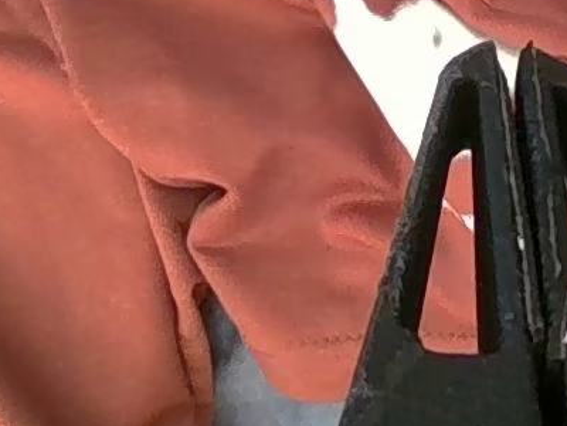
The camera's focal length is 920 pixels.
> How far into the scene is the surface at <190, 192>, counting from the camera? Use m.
0.338 m
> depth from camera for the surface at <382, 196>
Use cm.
30.7 cm
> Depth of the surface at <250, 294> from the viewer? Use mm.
338 mm
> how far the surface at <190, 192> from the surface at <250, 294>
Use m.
0.042 m
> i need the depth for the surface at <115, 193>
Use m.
0.351 m
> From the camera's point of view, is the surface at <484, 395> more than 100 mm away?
no
